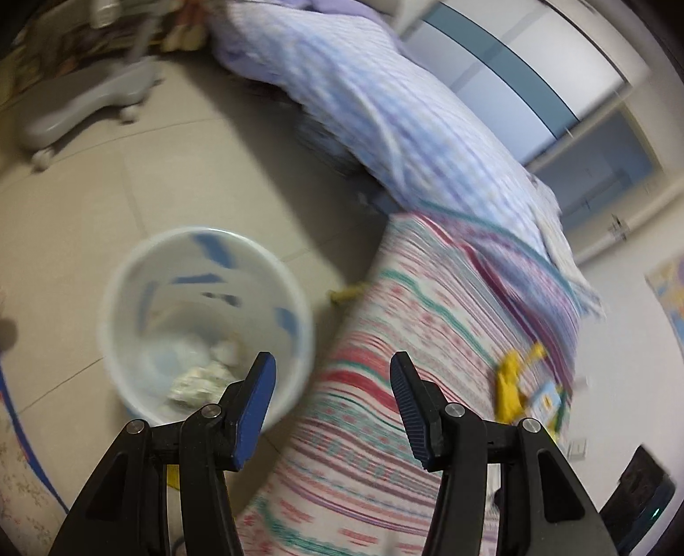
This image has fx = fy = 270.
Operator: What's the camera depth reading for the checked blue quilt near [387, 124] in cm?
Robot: It's about 54.8 cm away.
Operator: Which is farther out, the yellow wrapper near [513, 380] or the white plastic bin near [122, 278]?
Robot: The yellow wrapper, by depth.
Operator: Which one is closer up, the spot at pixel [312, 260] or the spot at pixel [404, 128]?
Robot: Closer: the spot at pixel [404, 128]
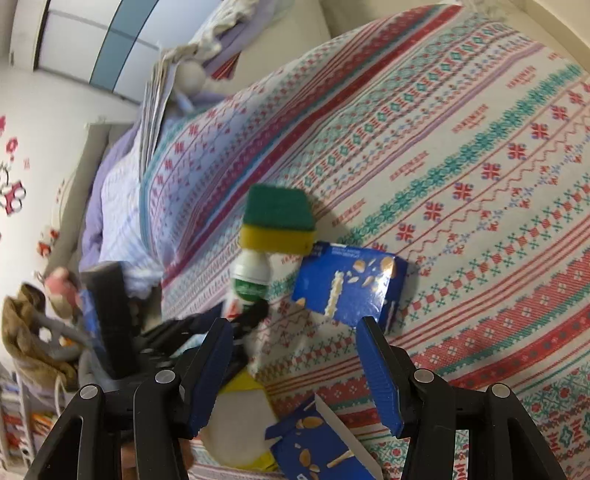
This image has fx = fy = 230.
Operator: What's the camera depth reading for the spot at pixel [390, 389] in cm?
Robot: It's about 6.6 cm away.
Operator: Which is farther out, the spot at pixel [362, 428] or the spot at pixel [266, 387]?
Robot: The spot at pixel [266, 387], by depth.
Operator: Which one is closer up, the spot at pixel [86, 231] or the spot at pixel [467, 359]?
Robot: Closer: the spot at pixel [467, 359]
